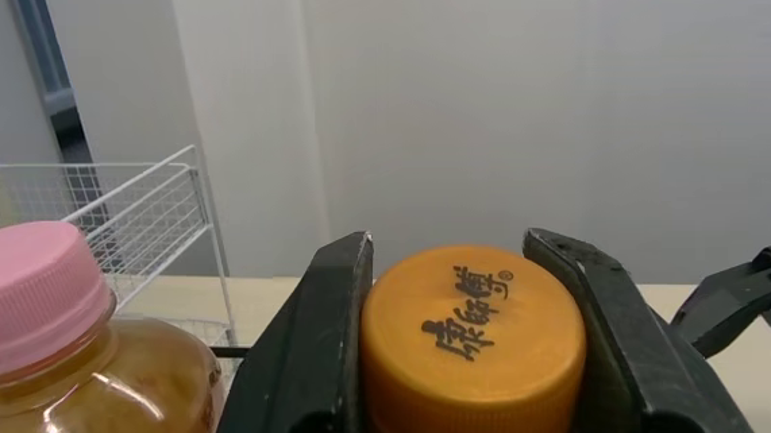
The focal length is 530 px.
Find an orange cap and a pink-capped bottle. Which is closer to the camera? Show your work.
Orange cap: pixel (473, 333), depth ≈ 6.6 cm
Pink-capped bottle: pixel (95, 408), depth ≈ 9.7 cm
Comparison: 6.6 < 9.7
Closer: orange cap
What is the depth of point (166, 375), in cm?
10.8
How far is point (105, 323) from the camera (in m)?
0.105
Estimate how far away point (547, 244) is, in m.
0.084
